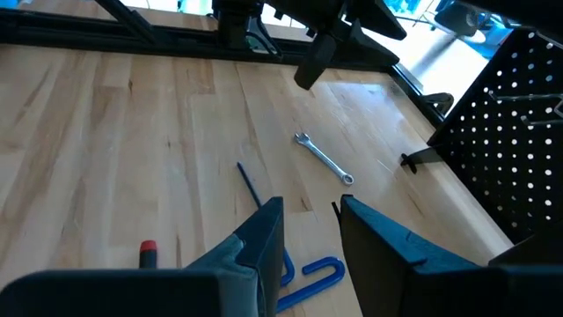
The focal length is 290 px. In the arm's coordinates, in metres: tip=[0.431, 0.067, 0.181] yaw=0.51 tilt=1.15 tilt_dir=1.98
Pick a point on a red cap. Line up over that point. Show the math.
Red cap: pixel (149, 243)
Spot straight below the gripper: below the picture
Offset right in the picture ≈ -0.102 m
Offset up in the picture ≈ 0.066 m
Picture right, in the arm's axes = (cos(yaw), sin(yaw)) = (cos(0.51), sin(0.51)) = (0.873, 0.488)
Picture up, in the arm's axes = (-sin(yaw), cos(yaw)) = (-0.488, 0.873)
Move = offset right · picture right + offset up · picture up = -0.102 · (0.873, 0.488) + 0.066 · (-0.488, 0.873) = (-0.121, 0.008) m
New position = tip + move = (0.431, 0.067) + (-0.121, 0.008) = (0.310, 0.075) m
Length of the move = √((-0.121)² + 0.008²) = 0.121 m
Lined up to begin with (within 0.02 m)? 0.121 ≥ 0.02, so no
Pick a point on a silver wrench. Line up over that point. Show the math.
Silver wrench: pixel (302, 137)
Spot straight below the gripper: below the picture
Offset right in the picture ≈ 0.052 m
Offset up in the picture ≈ 0.259 m
Picture right, in the arm's axes = (cos(yaw), sin(yaw)) = (cos(0.51), sin(0.51)) = (0.873, 0.488)
Picture up, in the arm's axes = (-sin(yaw), cos(yaw)) = (-0.488, 0.873)
Move = offset right · picture right + offset up · picture up = 0.052 · (0.873, 0.488) + 0.259 · (-0.488, 0.873) = (-0.081, 0.251) m
New position = tip + move = (0.431, 0.067) + (-0.081, 0.251) = (0.350, 0.318) m
Length of the move = √((-0.081)² + 0.251²) = 0.264 m
Lined up to begin with (within 0.02 m)? 0.264 ≥ 0.02, so no
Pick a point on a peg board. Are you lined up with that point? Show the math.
Peg board: pixel (501, 154)
Spot straight below the gripper: below the picture
Offset right in the picture ≈ 0.304 m
Offset up in the picture ≈ 0.203 m
Picture right, in the arm's axes = (cos(yaw), sin(yaw)) = (cos(0.51), sin(0.51)) = (0.873, 0.488)
Picture up, in the arm's axes = (-sin(yaw), cos(yaw)) = (-0.488, 0.873)
Move = offset right · picture right + offset up · picture up = 0.304 · (0.873, 0.488) + 0.203 · (-0.488, 0.873) = (0.166, 0.326) m
New position = tip + move = (0.431, 0.067) + (0.166, 0.326) = (0.597, 0.393) m
Length of the move = √(0.166² + 0.326²) = 0.366 m
Lined up (within 0.02 m)? 0.366 ≥ 0.02, so no
